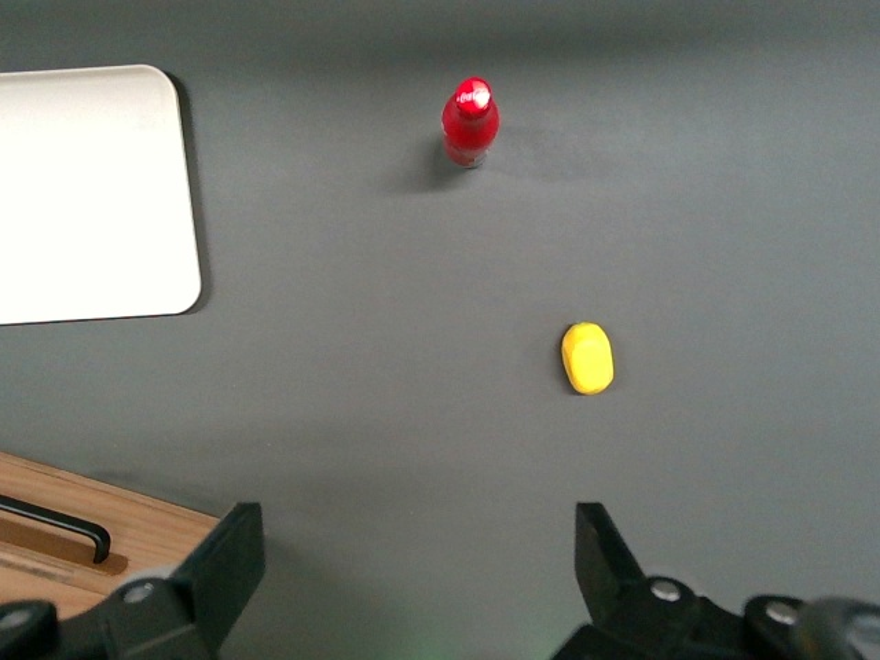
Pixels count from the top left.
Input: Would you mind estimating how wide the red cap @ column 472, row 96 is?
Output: 29 mm.
